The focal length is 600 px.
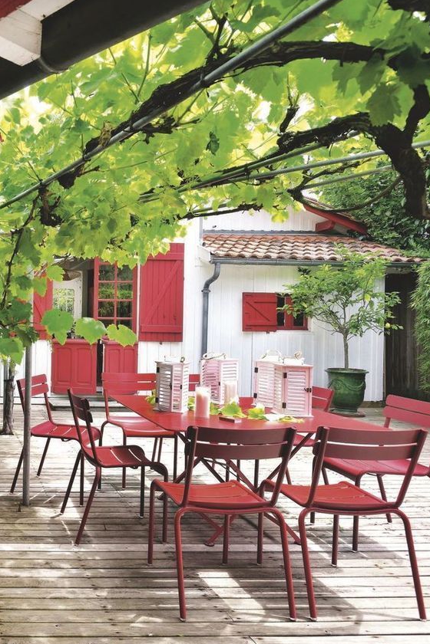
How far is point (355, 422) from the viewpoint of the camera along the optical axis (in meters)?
4.00

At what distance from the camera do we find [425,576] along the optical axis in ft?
11.0

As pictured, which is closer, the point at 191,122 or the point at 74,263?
the point at 191,122

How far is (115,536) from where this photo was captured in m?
3.80

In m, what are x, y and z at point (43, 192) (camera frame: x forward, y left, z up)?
(2.72, 0.78, 0.58)

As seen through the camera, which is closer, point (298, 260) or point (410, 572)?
point (410, 572)

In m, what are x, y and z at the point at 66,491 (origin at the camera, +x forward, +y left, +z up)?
(4.57, 1.13, -1.29)

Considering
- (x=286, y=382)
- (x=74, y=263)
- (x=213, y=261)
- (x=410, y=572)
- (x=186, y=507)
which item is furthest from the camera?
(x=74, y=263)

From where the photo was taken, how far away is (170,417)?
382cm

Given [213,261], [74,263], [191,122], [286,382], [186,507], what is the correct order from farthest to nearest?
[74,263] > [213,261] > [286,382] > [186,507] > [191,122]

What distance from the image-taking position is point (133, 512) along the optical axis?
4.30 meters

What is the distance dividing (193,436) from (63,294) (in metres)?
10.5

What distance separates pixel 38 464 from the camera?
5649mm

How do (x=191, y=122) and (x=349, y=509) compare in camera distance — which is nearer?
(x=191, y=122)

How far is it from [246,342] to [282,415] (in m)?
6.25

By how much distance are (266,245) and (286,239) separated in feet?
2.41

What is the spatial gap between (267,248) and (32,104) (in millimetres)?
7126

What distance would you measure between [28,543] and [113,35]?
319cm

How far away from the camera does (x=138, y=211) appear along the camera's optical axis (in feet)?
11.7

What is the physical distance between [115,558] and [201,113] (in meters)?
2.46

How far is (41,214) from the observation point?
2.83 m

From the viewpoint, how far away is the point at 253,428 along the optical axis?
3.58 m

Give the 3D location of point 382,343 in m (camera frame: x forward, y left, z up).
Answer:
(10.61, -2.96, -0.37)
